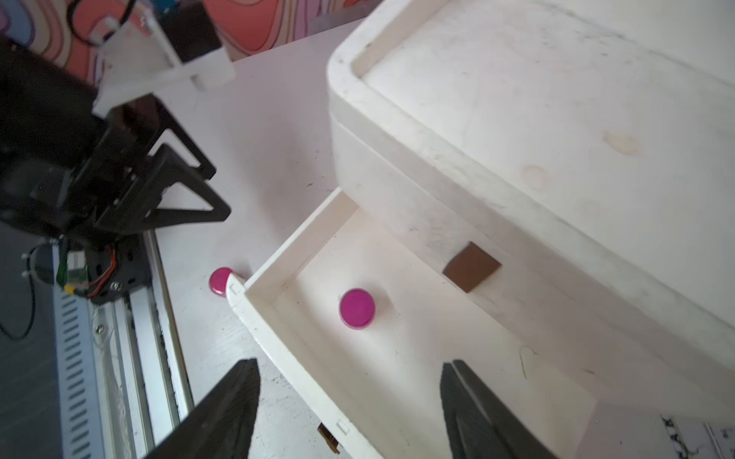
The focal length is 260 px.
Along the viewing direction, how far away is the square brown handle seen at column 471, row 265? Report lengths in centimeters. Somewhere near 16.4 cm.
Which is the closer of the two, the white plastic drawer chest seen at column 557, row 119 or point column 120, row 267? The white plastic drawer chest seen at column 557, row 119, it seems.
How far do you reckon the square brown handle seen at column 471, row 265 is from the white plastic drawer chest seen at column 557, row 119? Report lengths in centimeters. Close to 9.7 cm.
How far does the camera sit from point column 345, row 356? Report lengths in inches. I'd say 9.9 in.
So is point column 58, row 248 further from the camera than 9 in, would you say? Yep.
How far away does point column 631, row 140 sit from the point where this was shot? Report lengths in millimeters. It's roughly 149 mm from the lens.
